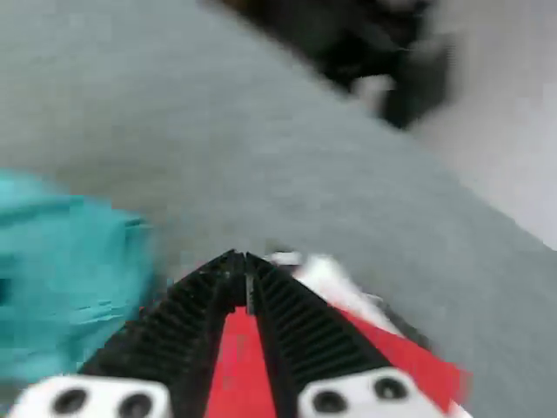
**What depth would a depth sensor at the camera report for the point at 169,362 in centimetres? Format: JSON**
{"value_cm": 8.4}

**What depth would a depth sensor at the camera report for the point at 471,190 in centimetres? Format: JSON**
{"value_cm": 41.6}

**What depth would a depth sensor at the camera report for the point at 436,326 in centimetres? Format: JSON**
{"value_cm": 35.9}

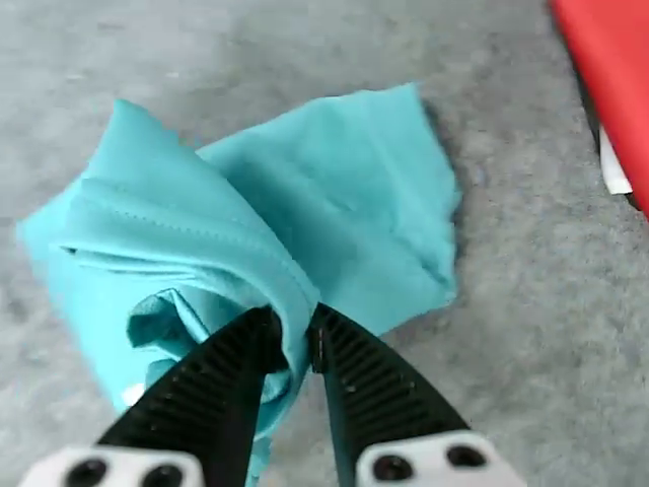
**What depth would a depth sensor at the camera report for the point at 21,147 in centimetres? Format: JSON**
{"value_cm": 20.9}

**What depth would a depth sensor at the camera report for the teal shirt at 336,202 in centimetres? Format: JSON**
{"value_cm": 19.3}

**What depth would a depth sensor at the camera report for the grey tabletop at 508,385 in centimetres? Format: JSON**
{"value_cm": 22.9}

